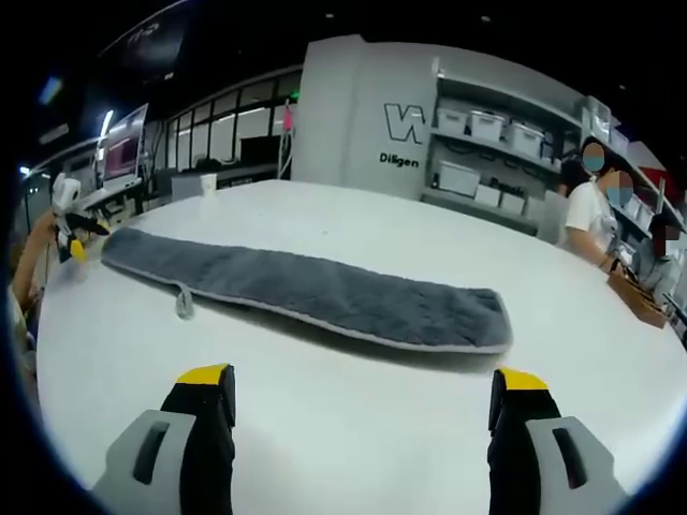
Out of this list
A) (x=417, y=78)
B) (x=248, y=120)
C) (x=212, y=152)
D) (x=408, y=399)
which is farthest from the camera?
(x=212, y=152)

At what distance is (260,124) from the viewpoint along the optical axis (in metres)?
3.209

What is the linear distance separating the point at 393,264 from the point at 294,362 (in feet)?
0.763

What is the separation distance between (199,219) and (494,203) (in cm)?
219.2

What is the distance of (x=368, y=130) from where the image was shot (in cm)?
231.4

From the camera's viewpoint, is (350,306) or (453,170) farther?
(453,170)

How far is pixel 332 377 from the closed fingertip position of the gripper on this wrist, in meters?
0.063

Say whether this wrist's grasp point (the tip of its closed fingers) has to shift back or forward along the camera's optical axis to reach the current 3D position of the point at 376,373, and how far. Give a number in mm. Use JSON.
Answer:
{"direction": "forward", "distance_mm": 50}

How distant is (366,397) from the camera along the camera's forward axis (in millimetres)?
156

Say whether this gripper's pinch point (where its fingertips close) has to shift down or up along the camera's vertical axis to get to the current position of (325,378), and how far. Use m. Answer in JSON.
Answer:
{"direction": "down", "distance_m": 0.034}

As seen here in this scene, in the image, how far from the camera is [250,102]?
3.060m

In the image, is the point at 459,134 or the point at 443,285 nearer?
the point at 443,285

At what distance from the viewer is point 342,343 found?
20.5cm

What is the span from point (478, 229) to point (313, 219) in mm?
523

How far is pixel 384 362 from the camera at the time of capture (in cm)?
19.0

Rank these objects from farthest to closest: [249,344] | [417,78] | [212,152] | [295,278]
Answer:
[212,152] → [417,78] → [295,278] → [249,344]

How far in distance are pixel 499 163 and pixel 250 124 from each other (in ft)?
13.331

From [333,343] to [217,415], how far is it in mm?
147

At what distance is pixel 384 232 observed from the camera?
50.1cm

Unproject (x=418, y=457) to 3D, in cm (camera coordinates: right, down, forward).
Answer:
(4.2, 12.9, 11.0)

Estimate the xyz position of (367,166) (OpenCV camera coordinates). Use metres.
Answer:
(0.132, -1.208, 2.517)

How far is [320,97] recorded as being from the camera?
2140mm

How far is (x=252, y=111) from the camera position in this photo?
10.263ft

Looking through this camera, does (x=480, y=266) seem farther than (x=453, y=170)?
No

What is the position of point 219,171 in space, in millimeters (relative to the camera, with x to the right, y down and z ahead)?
(-1476, -1046, 1959)

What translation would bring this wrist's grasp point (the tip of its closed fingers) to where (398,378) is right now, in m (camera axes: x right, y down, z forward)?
(0.025, 0.038, 0.047)

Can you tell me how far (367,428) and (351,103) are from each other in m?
2.855
